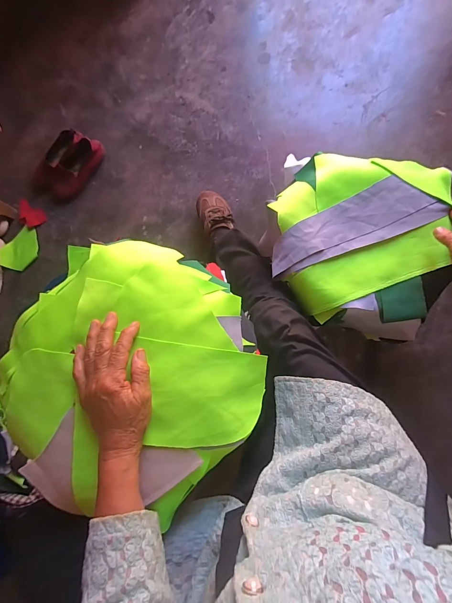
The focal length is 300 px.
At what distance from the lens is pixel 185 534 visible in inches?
16.60

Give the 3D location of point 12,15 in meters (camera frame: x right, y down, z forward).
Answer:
(-0.677, -0.907, 0.949)

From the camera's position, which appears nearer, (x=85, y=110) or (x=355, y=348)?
(x=355, y=348)

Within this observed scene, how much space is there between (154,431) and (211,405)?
0.253ft

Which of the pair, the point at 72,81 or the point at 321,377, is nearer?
the point at 321,377

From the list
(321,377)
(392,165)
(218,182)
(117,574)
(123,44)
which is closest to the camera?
(117,574)

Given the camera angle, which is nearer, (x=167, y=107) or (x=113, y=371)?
(x=113, y=371)

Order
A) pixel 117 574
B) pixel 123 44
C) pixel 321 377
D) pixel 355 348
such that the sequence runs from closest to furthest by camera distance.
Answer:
pixel 117 574
pixel 321 377
pixel 355 348
pixel 123 44

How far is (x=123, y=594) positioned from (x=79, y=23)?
1486mm

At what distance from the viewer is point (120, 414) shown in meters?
0.337

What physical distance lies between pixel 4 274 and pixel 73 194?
34.1cm

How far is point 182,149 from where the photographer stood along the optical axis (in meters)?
0.949

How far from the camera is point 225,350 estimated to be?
39.6cm

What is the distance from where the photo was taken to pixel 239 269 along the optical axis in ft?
2.193

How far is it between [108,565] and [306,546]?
0.190m

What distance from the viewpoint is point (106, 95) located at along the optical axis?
1.004 metres

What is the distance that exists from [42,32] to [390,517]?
155.1cm

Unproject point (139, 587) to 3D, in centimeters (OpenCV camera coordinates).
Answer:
(-8.2, 27.4, 28.6)

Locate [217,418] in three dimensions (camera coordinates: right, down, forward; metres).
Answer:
(-0.011, 0.150, 0.384)

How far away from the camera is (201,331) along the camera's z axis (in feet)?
1.285

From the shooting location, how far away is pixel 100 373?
353 millimetres

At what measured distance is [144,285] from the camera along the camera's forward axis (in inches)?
15.89

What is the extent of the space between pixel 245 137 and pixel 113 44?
58.5 centimetres
